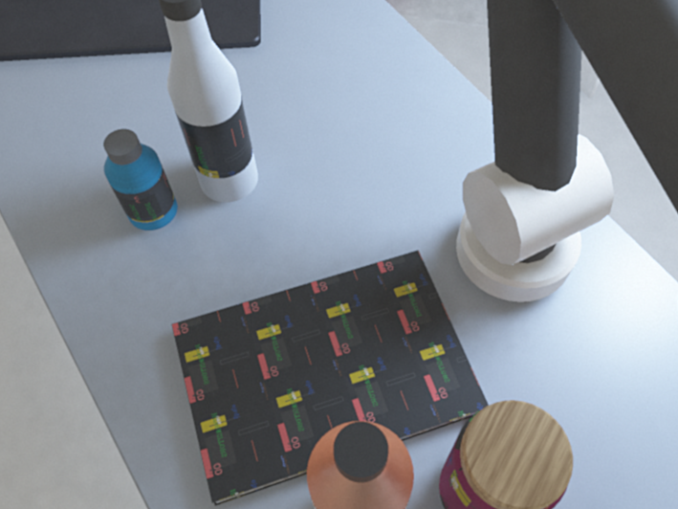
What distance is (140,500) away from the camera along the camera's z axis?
4.539 ft

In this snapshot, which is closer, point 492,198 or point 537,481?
point 537,481

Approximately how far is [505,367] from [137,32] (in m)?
0.566

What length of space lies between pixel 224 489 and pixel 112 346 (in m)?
0.172

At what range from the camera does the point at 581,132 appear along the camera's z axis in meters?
1.850

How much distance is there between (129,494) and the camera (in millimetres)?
1391

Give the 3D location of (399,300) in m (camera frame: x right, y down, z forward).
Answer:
(0.055, 0.042, 0.608)

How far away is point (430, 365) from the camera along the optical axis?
1.887 ft

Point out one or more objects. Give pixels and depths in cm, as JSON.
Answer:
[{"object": "jar", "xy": [505, 470], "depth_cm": 42.3}, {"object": "bottle", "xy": [139, 181], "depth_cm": 60.5}]

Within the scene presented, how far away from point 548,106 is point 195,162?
0.330 m

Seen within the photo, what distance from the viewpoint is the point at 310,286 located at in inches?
24.30

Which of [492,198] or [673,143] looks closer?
[673,143]

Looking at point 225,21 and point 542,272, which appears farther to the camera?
point 225,21

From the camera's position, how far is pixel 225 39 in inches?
30.91

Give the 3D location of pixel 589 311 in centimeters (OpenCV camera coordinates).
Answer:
(23.1, 5.3, 61.2)

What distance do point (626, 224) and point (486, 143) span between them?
3.736 feet

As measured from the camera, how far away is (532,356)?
0.591 metres

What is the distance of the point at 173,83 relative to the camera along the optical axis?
56.0cm
